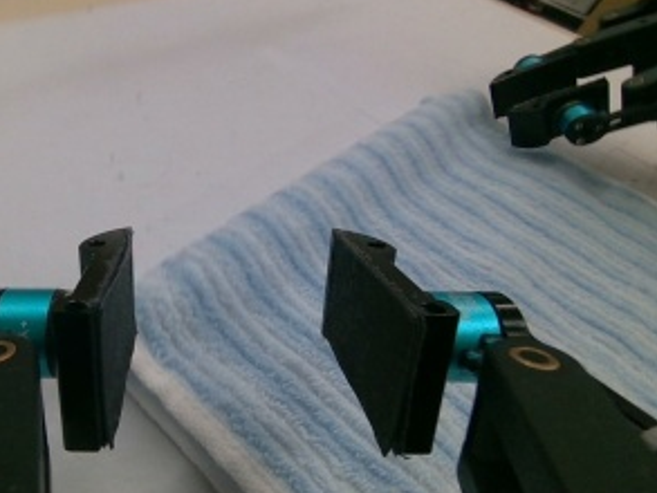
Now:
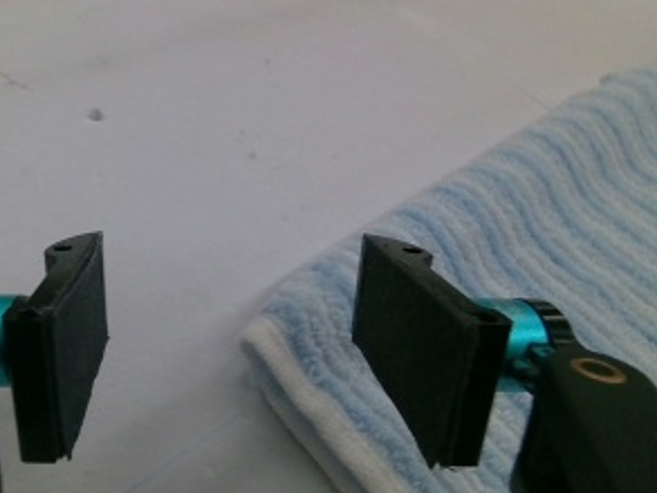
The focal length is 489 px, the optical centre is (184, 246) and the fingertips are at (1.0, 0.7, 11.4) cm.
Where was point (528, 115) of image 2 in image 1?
[362, 131]
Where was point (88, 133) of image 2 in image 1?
out of view
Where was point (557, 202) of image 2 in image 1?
[380, 200]
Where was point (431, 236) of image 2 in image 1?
[267, 231]
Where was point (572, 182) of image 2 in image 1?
[393, 183]
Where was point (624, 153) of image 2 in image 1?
[436, 159]
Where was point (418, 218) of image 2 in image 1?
[257, 217]
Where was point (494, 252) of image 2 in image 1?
[326, 242]
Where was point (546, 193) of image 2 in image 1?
[370, 193]
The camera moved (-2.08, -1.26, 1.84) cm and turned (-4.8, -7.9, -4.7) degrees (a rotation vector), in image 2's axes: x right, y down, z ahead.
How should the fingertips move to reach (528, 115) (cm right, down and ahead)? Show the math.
Same point in image 1: (362, 131)
Lens distortion: small
Without the rotation = (362, 131) rotated by (4.8, 7.9, 4.7) degrees = (460, 97)
Shift in x = 460 − 528 = -68 px
Pixels from centre = 460 − 184 = 276 px
Depth = (focal length × move right − pixels from centre × move ahead) / shift = (489 × (-2.08) − 276 × 1.84) / (-68) = (-1017.12 − 507.84) / (-68) = -1524.96 / (-68) = 22.4 cm
Right of the camera ≈ 15.9 cm
Down from the camera ≈ -6.1 cm
From the fingertips = (right, down, depth) − fingertips = (15.9, -6.1, 22.4) − (1.0, 0.7, 11.4) = (14.9, -6.8, 11.0) cm
Between the fingers? no
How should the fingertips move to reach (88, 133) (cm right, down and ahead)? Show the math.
Same point in image 1: out of view, so can't triangulate
Depth ≈ 17.4 cm
Right of the camera = (x − centre x) × depth / focal length = (88 − 184) × 17.4 / 489 = -3.4 cm
Down from the camera = (y − centre y) × depth / focal length = (133 − 246) × 17.4 / 489 = -4.0 cm
From the fingertips = (right, down, depth) − fingertips = (-3.4, -4.0, 17.4) − (1.0, 0.7, 11.4) = (-4.4, -4.7, 6.0) cm
Between the fingers? no
